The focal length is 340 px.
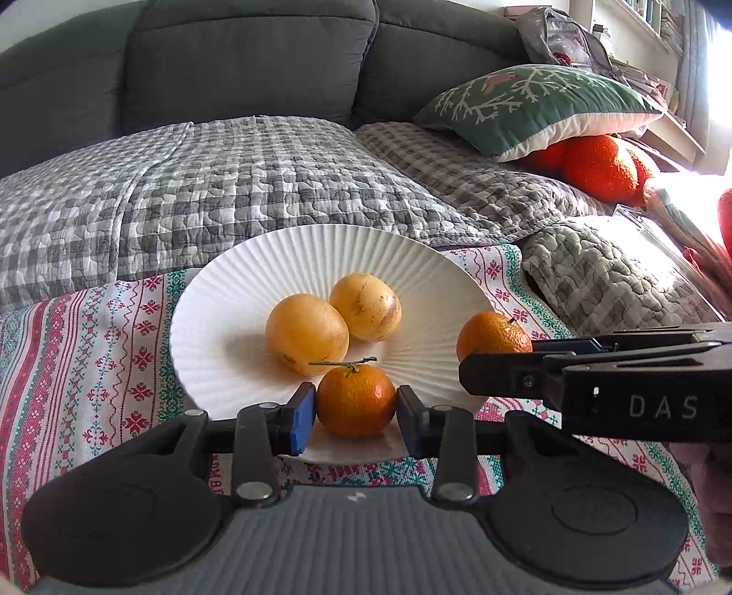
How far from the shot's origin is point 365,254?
0.914 ft

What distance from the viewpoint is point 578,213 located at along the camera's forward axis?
0.385 metres

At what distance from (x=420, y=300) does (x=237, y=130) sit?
0.519 m

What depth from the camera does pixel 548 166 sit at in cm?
42.9

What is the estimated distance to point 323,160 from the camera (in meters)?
0.387

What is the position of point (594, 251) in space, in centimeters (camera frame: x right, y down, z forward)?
(23.9, -6.2, 27.6)

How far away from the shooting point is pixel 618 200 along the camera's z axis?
0.399 m

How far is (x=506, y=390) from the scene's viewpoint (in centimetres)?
12.0

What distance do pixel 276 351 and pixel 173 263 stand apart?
0.510 feet

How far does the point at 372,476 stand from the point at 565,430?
11.1 cm

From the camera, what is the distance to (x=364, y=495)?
2.39 inches

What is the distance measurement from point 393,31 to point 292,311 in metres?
0.805

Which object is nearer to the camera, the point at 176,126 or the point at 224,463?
the point at 224,463

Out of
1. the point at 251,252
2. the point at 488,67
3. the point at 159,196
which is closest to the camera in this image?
the point at 251,252

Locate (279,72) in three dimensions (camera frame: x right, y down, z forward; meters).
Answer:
(-0.162, -0.513, 0.580)

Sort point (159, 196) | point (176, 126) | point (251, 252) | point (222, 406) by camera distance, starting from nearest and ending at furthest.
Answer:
point (222, 406), point (251, 252), point (159, 196), point (176, 126)

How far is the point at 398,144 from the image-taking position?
0.572 meters

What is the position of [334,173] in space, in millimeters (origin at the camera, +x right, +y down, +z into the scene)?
(-24, -153, 351)

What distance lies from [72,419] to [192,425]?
16.3 centimetres

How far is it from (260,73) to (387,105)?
297mm

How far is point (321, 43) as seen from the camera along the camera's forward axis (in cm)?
56.8

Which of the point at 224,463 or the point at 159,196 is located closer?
the point at 224,463

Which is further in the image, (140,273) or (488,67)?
(488,67)
